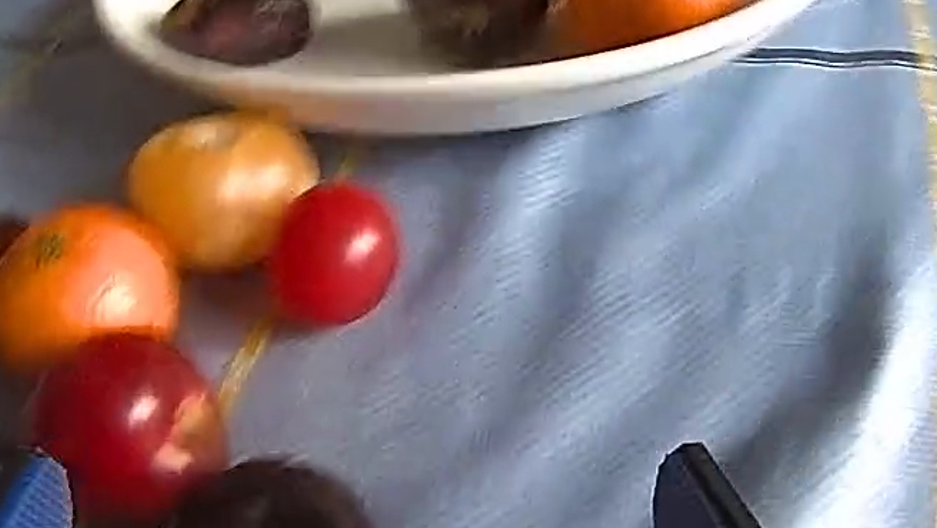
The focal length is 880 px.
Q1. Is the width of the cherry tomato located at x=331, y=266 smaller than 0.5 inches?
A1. no

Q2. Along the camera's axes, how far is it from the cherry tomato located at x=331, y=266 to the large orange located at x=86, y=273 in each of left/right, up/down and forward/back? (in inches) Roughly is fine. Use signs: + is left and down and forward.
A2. (2, 0, 0)

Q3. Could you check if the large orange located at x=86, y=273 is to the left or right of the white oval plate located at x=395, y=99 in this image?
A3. left

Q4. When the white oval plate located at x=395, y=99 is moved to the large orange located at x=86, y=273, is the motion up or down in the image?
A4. down

